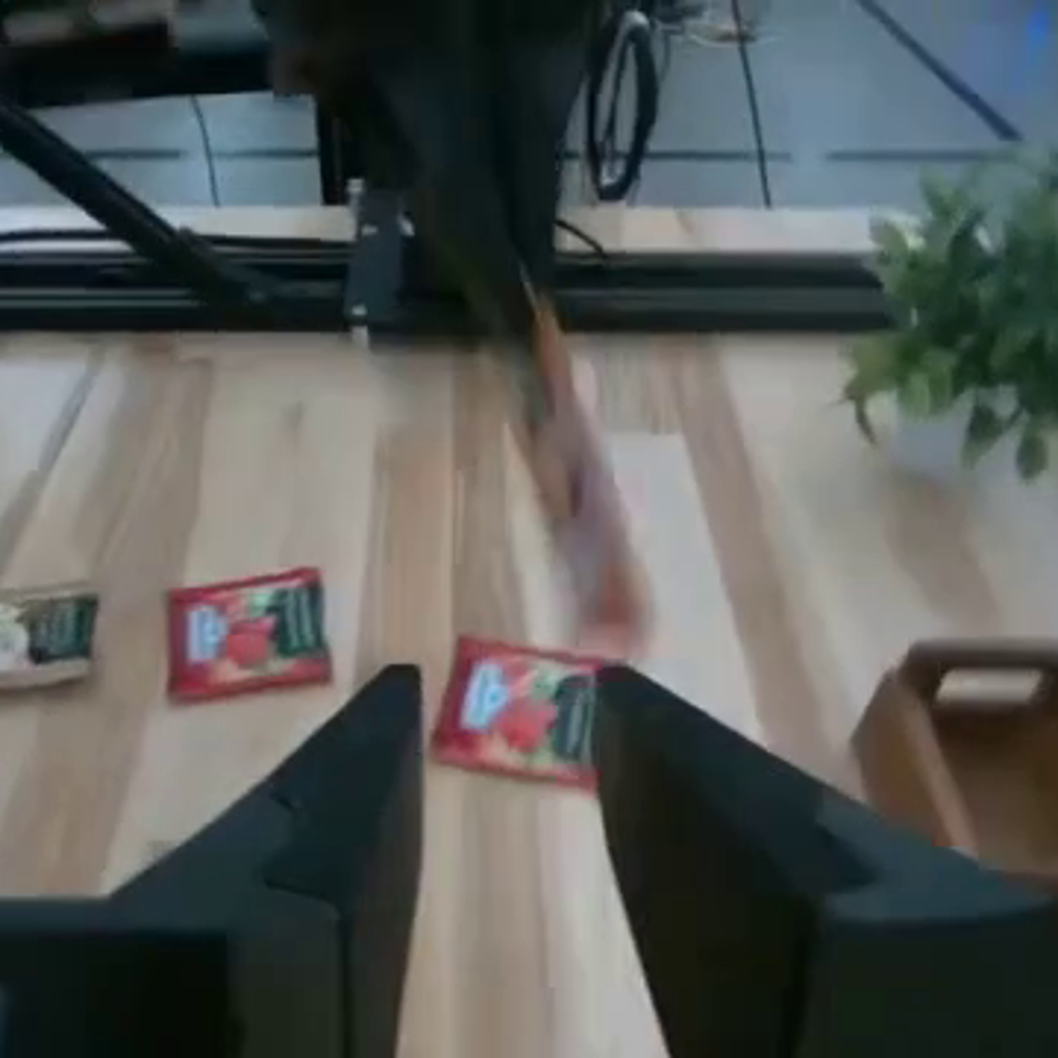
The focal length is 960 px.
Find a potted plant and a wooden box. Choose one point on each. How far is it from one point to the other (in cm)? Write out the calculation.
Potted plant: pixel (1038, 277), depth ≈ 42.2 cm
Wooden box: pixel (991, 768), depth ≈ 37.8 cm
Offset across the image ≈ 21.3 cm
Depth offset = 42.2 − 37.8 = 4.4 cm
Distance = √(offset across the image² + depth offset²) = √(21.3² + 4.4²) = 21.7 cm
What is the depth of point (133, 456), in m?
0.534
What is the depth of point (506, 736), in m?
0.398
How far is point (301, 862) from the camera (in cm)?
6.3
